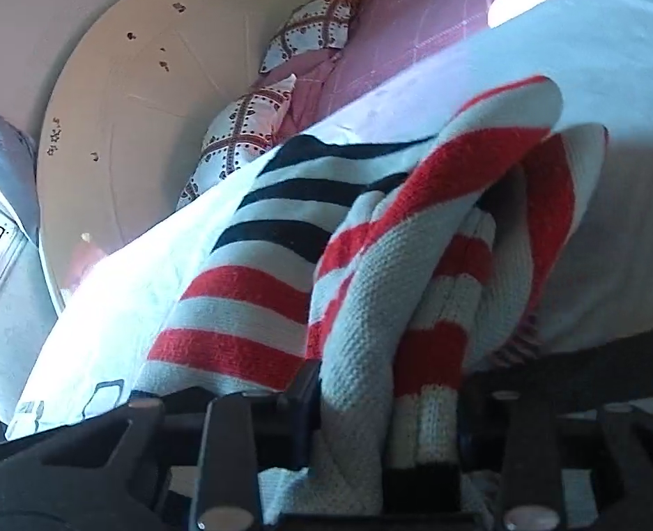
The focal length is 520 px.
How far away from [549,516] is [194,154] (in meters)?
1.726

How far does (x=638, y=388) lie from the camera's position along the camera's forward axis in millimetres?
160

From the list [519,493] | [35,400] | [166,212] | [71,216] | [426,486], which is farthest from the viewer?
[166,212]

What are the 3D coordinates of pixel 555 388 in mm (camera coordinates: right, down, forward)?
(88, 49, 185)

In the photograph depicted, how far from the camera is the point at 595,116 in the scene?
0.245m

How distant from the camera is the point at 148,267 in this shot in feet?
2.300

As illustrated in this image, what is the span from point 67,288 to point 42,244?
0.137m

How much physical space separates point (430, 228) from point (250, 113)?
1364 mm

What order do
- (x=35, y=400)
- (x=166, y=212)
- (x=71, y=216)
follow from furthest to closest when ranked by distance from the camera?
(x=166, y=212), (x=71, y=216), (x=35, y=400)

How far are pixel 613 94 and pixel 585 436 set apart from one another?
0.235 metres

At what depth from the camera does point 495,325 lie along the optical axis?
5.20 inches

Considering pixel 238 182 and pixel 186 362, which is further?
pixel 238 182

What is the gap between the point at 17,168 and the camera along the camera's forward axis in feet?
3.956

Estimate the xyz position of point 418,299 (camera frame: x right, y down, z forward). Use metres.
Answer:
(0.021, 0.008, 0.117)

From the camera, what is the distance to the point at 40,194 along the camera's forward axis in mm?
1277

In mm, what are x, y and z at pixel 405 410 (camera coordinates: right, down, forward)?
(16, 30, 104)

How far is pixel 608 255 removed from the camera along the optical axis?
0.198m

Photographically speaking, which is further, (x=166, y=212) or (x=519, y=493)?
(x=166, y=212)

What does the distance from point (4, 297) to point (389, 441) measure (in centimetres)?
145.8

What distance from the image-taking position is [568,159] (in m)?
0.143

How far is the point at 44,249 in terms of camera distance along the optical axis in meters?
1.258

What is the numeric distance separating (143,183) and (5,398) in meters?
0.758

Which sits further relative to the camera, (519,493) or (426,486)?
(426,486)
